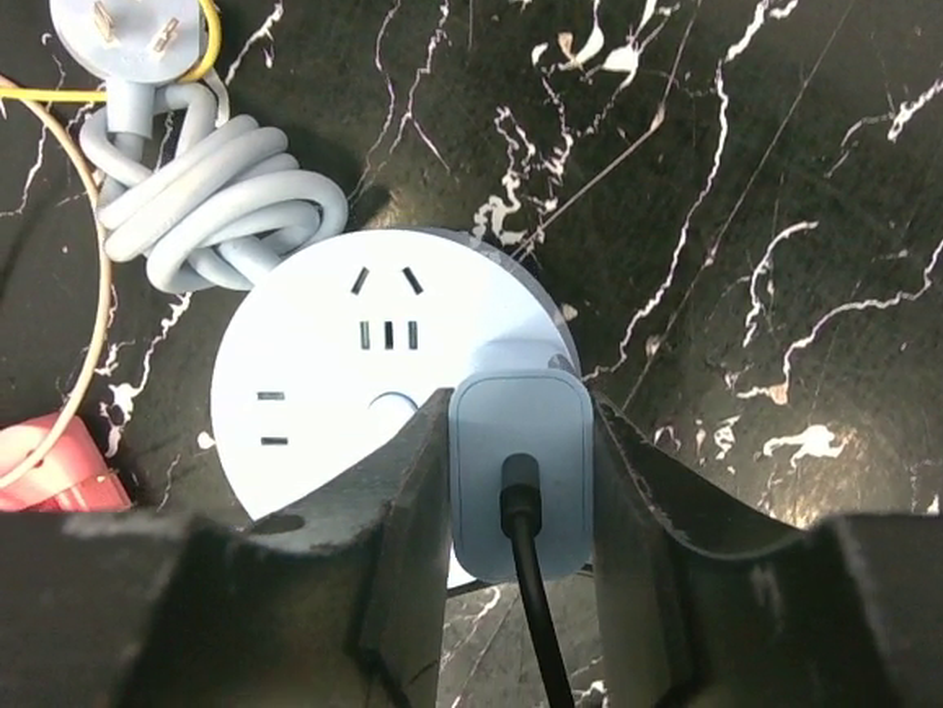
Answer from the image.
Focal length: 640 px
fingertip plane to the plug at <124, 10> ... 8.9 centimeters
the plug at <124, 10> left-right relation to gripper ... left
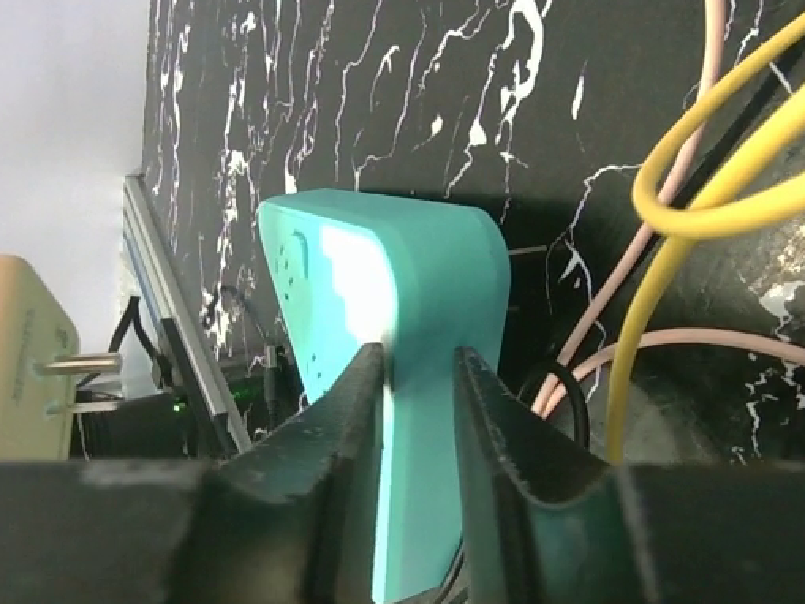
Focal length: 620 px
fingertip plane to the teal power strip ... 0.7 centimeters
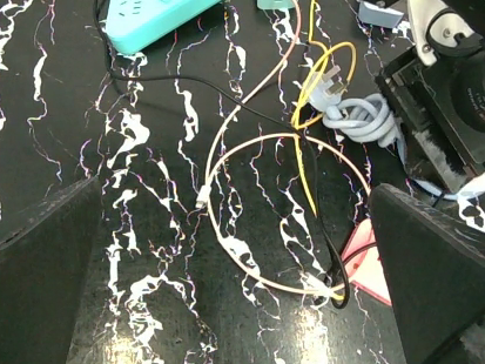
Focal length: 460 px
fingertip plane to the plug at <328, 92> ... 21.9 centimeters
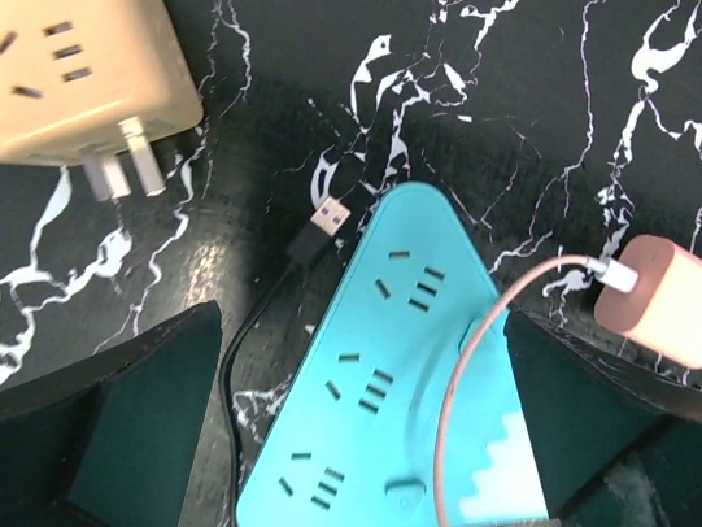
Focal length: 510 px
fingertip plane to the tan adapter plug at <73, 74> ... 4.5 centimeters
